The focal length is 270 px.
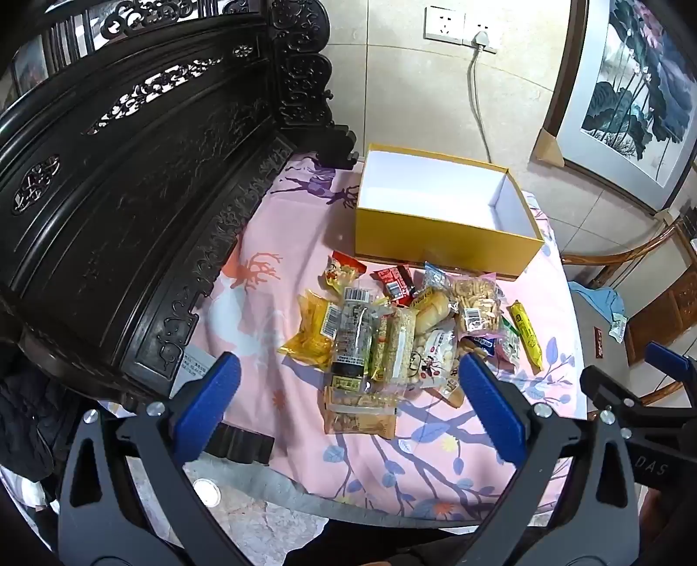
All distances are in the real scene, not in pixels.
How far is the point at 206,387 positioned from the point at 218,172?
0.439 metres

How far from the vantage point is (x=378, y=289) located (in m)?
0.425

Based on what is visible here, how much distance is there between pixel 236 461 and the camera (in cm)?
22.3

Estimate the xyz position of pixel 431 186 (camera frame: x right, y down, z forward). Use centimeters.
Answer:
(19.2, -21.0, 57.6)

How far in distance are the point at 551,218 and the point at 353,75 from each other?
756mm

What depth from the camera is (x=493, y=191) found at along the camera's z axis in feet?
1.786

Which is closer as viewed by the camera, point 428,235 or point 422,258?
point 428,235

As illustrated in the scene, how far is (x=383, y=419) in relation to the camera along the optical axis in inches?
12.18

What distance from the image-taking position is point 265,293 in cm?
41.9

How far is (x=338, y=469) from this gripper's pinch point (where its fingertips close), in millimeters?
247

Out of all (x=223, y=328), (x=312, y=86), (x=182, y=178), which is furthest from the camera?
(x=312, y=86)

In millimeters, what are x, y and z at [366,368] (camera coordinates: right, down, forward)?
(26, 127, 357)

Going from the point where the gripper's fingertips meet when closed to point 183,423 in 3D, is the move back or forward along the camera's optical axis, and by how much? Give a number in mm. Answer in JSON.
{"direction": "back", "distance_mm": 69}

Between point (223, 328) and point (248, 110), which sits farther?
point (248, 110)

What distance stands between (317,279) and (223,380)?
36.9 cm

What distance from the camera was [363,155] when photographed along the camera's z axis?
70.6 centimetres

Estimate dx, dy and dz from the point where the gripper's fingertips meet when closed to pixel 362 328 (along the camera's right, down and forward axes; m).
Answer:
(0.021, 0.036, 0.237)

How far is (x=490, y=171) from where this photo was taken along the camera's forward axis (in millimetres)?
502

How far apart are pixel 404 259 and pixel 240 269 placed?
29.3 centimetres

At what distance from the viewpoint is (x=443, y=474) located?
0.902ft

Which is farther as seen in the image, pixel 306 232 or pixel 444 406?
pixel 306 232

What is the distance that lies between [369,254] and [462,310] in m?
0.194

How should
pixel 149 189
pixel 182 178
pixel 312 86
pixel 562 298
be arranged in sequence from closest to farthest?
1. pixel 149 189
2. pixel 182 178
3. pixel 562 298
4. pixel 312 86

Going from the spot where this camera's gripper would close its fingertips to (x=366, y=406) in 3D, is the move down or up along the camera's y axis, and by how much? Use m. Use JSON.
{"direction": "down", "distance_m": 0.129}

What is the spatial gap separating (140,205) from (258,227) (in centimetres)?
27.1

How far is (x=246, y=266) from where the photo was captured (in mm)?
453

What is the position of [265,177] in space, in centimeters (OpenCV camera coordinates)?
(-17.4, -21.2, 52.4)
